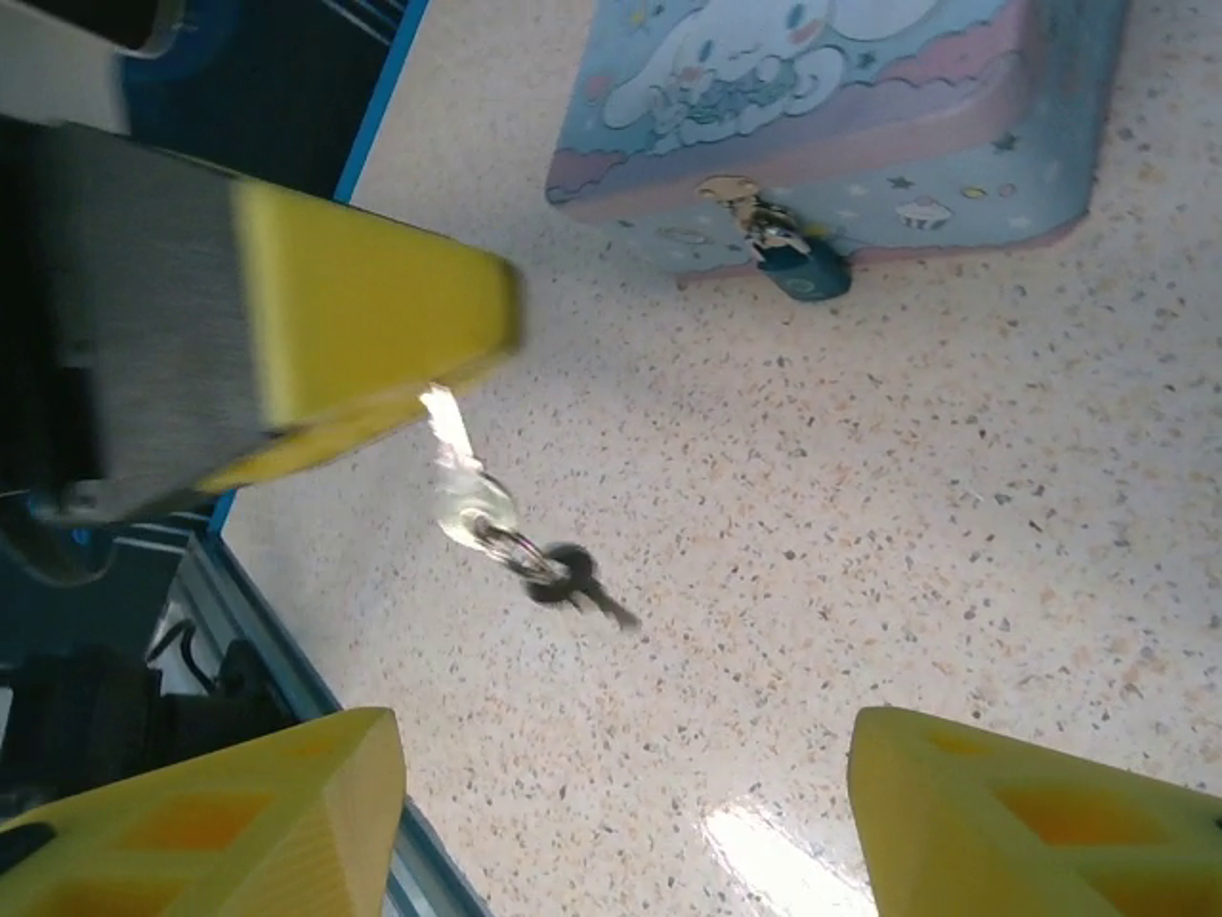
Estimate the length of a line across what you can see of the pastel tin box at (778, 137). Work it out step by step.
Physical size ≈ 18.2 cm
Opposite edges: (560, 137), (1100, 137)
Size in pixels = 1100 − 560 = 540 px
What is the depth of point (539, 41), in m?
0.493
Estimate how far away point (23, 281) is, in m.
0.117
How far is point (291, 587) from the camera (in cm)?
53.5
